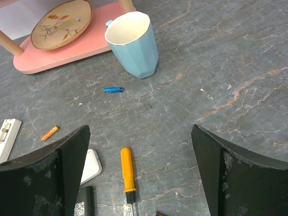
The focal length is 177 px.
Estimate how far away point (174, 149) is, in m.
0.296
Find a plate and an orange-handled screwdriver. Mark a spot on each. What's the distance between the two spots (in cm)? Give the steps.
Plate: pixel (63, 18), depth ≈ 53.0 cm
Orange-handled screwdriver: pixel (128, 168), depth ≈ 28.7 cm
Difference across the image ≈ 43.2 cm
Depth difference = 53.0 − 28.7 = 24.3 cm
Distance = √(difference across the image² + depth difference²) = √(43.2² + 24.3²) = 49.6 cm
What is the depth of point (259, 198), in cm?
6.3
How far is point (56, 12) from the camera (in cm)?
54.2
